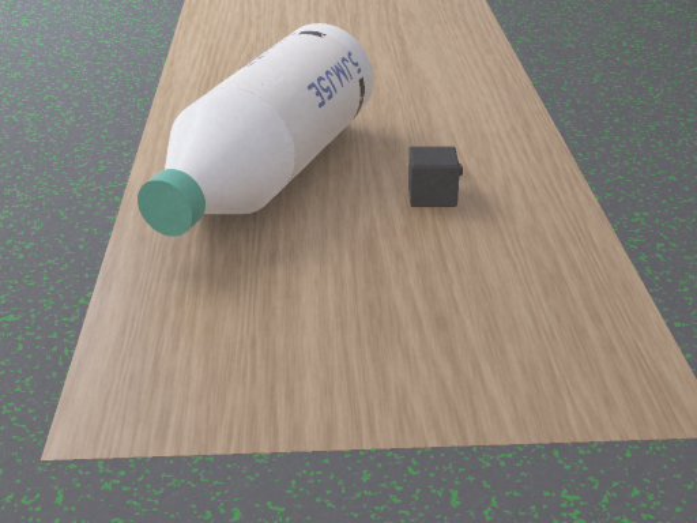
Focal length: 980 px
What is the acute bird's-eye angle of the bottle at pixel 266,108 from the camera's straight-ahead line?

Roughly 23°.

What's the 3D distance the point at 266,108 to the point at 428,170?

Roughly 9.2 cm.

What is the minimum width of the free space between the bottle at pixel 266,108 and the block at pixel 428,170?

Roughly 4.7 cm.

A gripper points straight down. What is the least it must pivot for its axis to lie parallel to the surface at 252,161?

Roughly 18°.

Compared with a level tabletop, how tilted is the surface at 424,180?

Roughly 90°.

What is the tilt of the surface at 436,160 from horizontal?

Roughly 2°.

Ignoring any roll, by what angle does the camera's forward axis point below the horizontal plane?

Roughly 32°.

